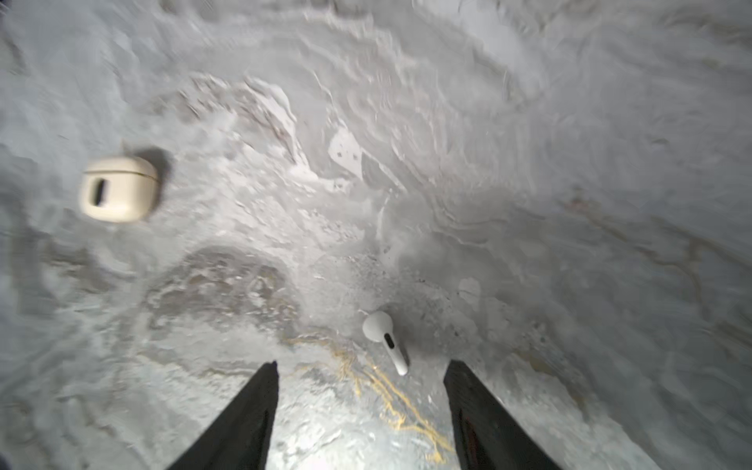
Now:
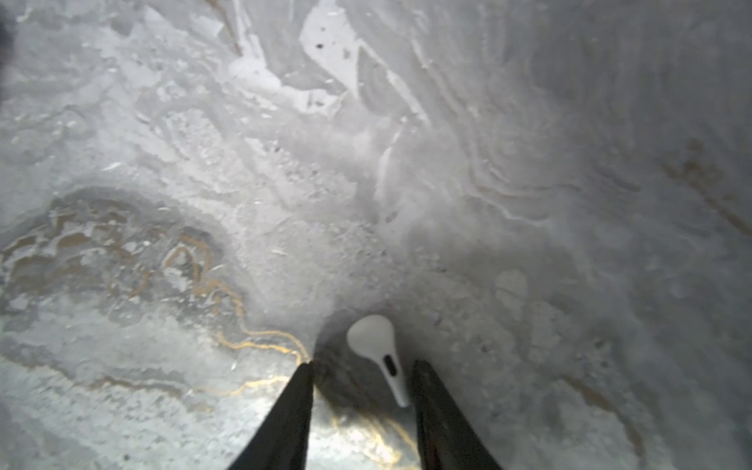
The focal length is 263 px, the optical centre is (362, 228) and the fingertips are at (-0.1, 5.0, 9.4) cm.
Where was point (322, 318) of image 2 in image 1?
[346, 318]
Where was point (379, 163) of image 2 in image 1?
[377, 217]
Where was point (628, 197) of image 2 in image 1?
[539, 224]
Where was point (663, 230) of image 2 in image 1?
[567, 243]
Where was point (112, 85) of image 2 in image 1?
[224, 187]
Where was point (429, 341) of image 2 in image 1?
[418, 330]
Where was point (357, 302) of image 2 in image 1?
[369, 306]
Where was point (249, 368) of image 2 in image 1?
[300, 356]
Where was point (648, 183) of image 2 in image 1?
[550, 213]
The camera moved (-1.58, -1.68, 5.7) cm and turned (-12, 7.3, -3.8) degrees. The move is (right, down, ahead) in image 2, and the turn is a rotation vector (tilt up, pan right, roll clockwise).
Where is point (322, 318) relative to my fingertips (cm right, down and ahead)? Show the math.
In image 1: (346, 318)
Lens distortion: small
Corrected for the turn = (346, 318) rotated by (12, -7.3, 3.8) degrees = (309, 258)
Disparity in y = 258 - 318 = -60 px
Pixels from centre = 258 - 228 = 30 px
Depth = (focal length * move down - pixels from centre * move ahead) / disparity = (263 * (-1.68) - 30 * 5.7) / (-60) = (-441.84 - 171) / (-60) = -612.84 / (-60) = 10.2 cm
Right of the camera ≈ -1.6 cm
Down from the camera ≈ 3.3 cm
Offset = (right, down, depth) - fingertips = (-1.6, 3.3, 10.2) - (-0.1, 5.0, 9.4) = (-1.5, -1.7, 0.8) cm
Between the fingers? no
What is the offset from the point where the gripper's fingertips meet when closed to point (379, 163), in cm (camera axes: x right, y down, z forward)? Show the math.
In image 1: (377, 217)
Lens distortion: small
Corrected for the turn = (377, 217) rotated by (12, -7.3, 3.8) degrees = (346, 160)
Disparity in x = 346 - 379 = -33 px
Pixels from centre = 346 - 362 = -16 px
Depth = (focal length * move right - pixels from centre * move ahead) / disparity = (263 * (-1.58) - (-16) * 5.7) / (-33) = (-415.54 - (-91.2)) / (-33) = -324.34 / (-33) = 9.8 cm
Right of the camera = (x - centre x) * depth / focal length = (379 - 362) * 9.8 / 263 = 0.6 cm
Down from the camera = (y - centre y) * depth / focal length = (163 - 228) * 9.8 / 263 = -2.4 cm
Offset = (right, down, depth) - fingertips = (0.6, -2.4, 9.8) - (-0.1, 5.0, 9.4) = (0.7, -7.4, 0.4) cm
Between the fingers? no
